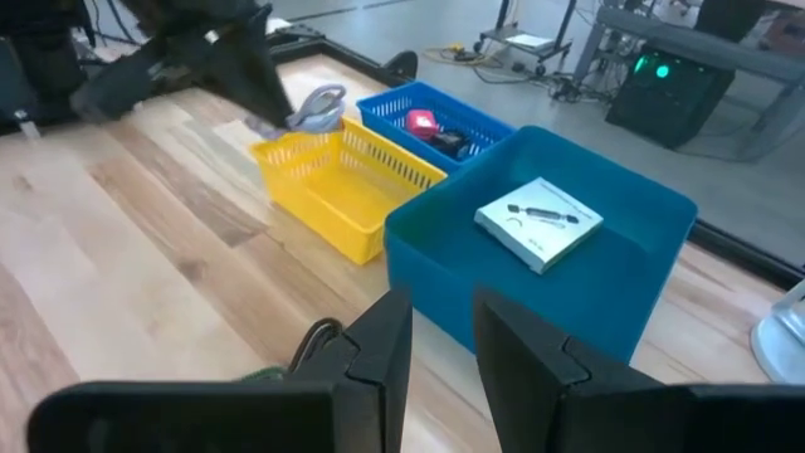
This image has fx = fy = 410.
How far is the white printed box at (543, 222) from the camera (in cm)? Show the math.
Real size ≈ 8.6 cm
Edges: (508, 192), (572, 248)
Size in the image = sqrt((572 - 508)^2 + (248 - 192)^2) = 85 px
Depth = focal length * real size / size in the image = 410 * 8.6 / 85 = 41.5 cm
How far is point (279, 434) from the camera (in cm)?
3.7
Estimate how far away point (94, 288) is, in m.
0.308
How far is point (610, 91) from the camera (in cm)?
282.7
